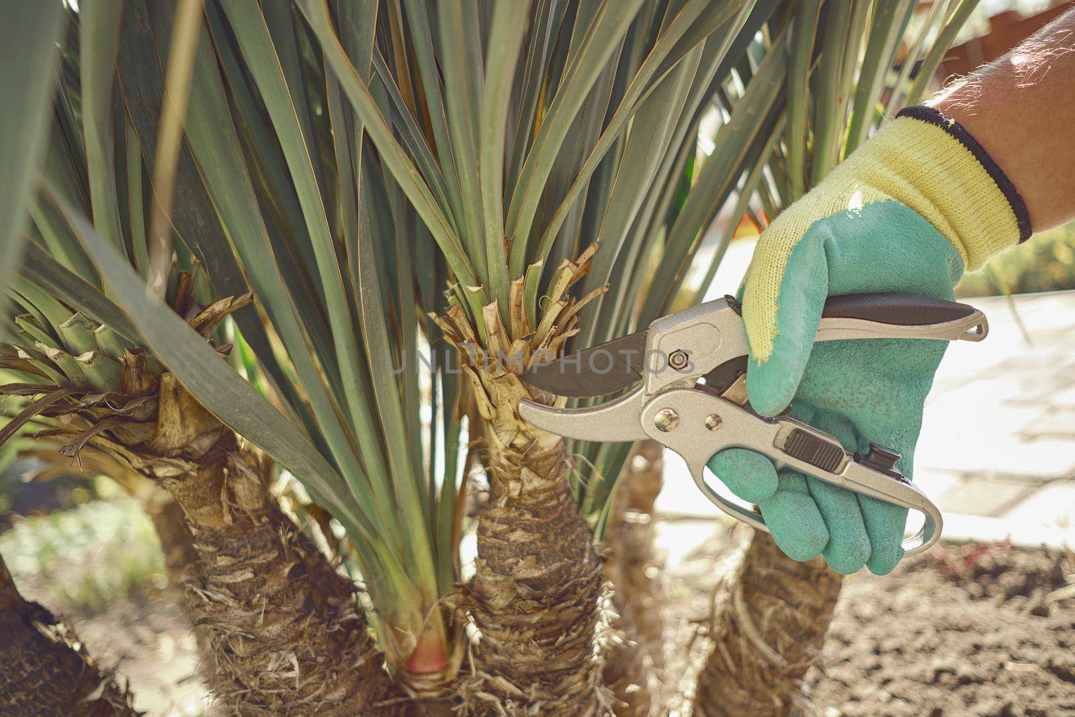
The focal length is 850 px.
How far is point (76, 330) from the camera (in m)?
0.302
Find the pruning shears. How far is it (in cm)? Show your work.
Location: (719, 406)
Endpoints: (519, 403), (981, 339)
Apparent span = √((981 − 519)² + (403 − 339)²) = 466 px
Actual span ≈ 19.4 cm
Depth = focal length × actual span / apparent span = 850 × 19.4 / 466 = 35.4 cm
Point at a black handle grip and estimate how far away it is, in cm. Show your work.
Location: (895, 308)
Endpoints: (825, 306), (973, 312)
Apparent span = √((973 − 825)² + (312 − 306)²) = 148 px
Actual span ≈ 5.9 cm
Depth = focal length × actual span / apparent span = 850 × 5.9 / 148 = 33.9 cm
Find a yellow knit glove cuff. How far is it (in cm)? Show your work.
Location: (943, 182)
Endpoints: (876, 134), (1022, 240)
Apparent span = √((1022 − 876)² + (240 − 134)²) = 180 px
Actual span ≈ 7.7 cm
Depth = focal length × actual span / apparent span = 850 × 7.7 / 180 = 36.4 cm
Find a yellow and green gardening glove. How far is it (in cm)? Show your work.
Location: (863, 381)
Endpoints: (786, 552), (931, 109)
Apparent span = √((931 − 786)² + (552 − 109)²) = 466 px
Actual span ≈ 19.8 cm
Depth = focal length × actual span / apparent span = 850 × 19.8 / 466 = 36.1 cm
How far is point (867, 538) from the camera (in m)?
0.366
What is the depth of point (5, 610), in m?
0.361
